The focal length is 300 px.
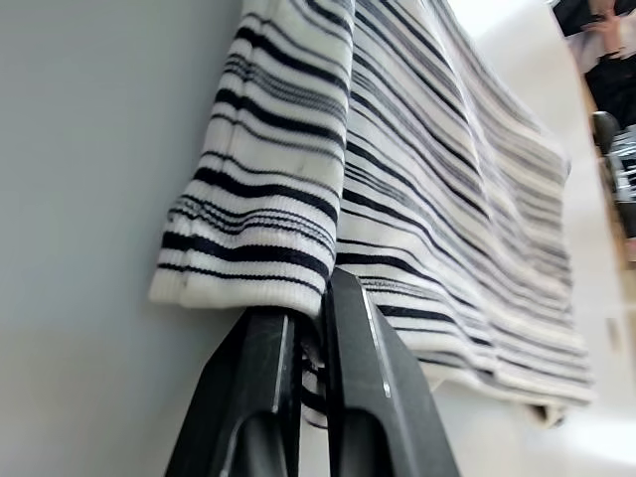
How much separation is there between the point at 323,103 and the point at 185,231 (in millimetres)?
55

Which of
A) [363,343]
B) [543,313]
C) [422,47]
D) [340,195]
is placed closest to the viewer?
[363,343]

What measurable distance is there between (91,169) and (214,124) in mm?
33

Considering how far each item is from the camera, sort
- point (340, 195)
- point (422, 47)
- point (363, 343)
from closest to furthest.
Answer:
point (363, 343) → point (340, 195) → point (422, 47)

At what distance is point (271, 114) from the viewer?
0.090 m

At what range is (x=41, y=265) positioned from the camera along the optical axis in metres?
0.069

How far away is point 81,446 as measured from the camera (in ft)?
0.228

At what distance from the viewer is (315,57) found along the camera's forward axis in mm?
93

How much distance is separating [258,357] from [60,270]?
0.052m

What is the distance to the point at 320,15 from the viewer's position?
0.096 m

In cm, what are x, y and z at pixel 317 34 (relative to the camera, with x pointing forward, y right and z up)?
(9.4, 0.1, 6.9)

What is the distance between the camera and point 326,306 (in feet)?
0.225

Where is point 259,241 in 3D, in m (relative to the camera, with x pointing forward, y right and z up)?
(0.075, -0.014, 0.004)

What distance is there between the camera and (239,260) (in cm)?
7.4

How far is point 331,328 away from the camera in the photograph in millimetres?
63

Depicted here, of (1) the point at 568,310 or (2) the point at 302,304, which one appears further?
(1) the point at 568,310

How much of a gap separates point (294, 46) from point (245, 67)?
0.017m

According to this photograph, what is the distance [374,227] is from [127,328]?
84 mm

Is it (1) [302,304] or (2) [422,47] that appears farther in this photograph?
(2) [422,47]

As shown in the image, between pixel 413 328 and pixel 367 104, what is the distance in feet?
0.298

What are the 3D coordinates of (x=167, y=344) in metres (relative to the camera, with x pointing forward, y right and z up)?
(0.079, -0.038, -0.023)

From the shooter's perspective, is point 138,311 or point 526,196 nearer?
point 138,311

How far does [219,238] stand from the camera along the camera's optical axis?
0.077m
